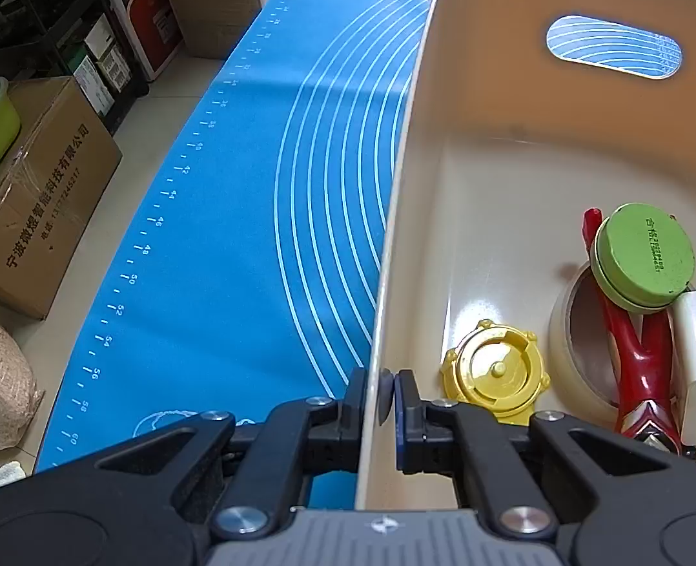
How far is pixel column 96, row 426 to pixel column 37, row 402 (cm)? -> About 64.4 cm, straight-line.
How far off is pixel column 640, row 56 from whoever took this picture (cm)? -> Roughly 30.3 cm.
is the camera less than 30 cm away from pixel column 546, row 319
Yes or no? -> Yes.
